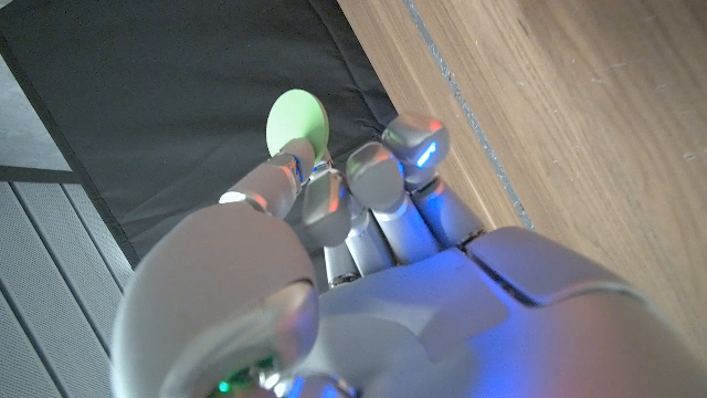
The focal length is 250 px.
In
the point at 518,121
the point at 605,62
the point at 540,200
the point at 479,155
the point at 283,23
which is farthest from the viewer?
the point at 283,23

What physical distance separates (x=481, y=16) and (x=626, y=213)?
21.5cm

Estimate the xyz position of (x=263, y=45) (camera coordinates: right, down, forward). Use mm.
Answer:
(-220, -381, 641)

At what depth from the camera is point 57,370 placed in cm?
102.1

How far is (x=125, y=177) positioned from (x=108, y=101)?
0.627 ft

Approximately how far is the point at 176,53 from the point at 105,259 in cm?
125.8

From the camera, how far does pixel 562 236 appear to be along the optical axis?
0.985 feet

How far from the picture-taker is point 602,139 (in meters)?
0.20

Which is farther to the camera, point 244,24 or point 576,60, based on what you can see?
point 244,24

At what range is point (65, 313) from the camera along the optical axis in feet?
3.68

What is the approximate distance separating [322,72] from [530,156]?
52.3 centimetres

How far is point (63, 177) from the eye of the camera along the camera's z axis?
1.29 meters

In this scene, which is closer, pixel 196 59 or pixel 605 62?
pixel 605 62

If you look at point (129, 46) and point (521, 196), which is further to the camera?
point (129, 46)

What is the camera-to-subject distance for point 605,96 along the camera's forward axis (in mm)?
183

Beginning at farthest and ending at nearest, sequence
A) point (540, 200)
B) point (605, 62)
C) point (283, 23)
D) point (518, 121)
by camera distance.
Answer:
point (283, 23) > point (540, 200) > point (518, 121) > point (605, 62)

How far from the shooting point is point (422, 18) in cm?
33.7

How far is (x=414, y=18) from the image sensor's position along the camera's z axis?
352 millimetres

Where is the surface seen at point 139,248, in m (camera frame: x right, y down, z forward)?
(-0.589, 0.113, 0.696)

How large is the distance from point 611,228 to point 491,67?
7.40 inches

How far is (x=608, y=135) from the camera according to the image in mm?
196

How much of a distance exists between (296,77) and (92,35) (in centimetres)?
55.6

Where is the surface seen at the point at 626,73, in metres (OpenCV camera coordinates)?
(0.189, -0.081, 0.166)
